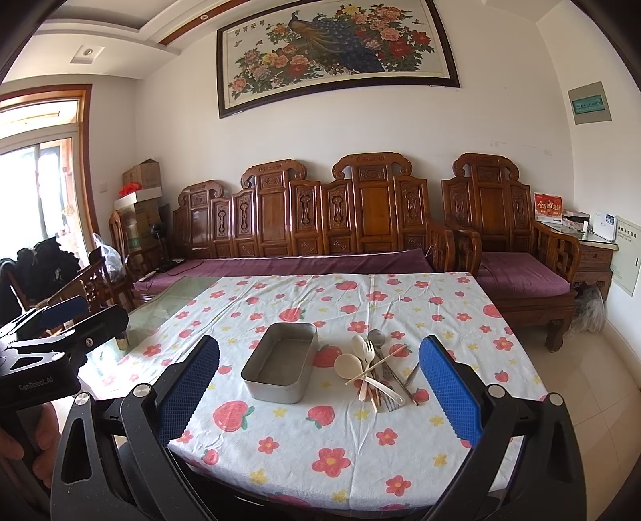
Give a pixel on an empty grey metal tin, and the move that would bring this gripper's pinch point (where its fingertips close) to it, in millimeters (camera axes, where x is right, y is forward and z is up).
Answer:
[281,367], offset (-87, 391, -180)

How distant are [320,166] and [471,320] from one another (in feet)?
4.521

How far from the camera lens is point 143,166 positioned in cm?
169.8

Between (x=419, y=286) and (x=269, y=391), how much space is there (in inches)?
24.37

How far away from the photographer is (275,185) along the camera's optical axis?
1650mm

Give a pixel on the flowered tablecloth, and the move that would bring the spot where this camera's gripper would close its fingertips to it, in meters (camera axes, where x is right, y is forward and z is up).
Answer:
(345,441), offset (0.041, 0.199, -0.240)

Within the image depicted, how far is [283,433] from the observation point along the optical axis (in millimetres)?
355

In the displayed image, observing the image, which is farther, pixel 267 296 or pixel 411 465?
pixel 267 296

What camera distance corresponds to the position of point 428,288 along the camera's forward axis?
0.782 m

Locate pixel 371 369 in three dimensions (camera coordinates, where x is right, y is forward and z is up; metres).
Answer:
(0.105, 0.464, -0.200)

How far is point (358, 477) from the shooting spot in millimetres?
262

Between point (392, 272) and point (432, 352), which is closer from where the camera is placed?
point (432, 352)

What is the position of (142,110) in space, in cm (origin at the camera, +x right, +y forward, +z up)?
(-190.5, 171.3, 172.5)

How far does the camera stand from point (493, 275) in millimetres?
948

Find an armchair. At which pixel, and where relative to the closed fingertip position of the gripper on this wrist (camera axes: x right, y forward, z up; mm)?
(517, 249), offset (1317, 1118, 179)

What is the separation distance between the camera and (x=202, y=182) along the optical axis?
1.804 meters

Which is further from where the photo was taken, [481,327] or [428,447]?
[481,327]

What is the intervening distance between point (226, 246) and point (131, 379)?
145.8 centimetres

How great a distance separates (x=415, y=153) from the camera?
139.1cm

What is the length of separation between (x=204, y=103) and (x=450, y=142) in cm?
194.7
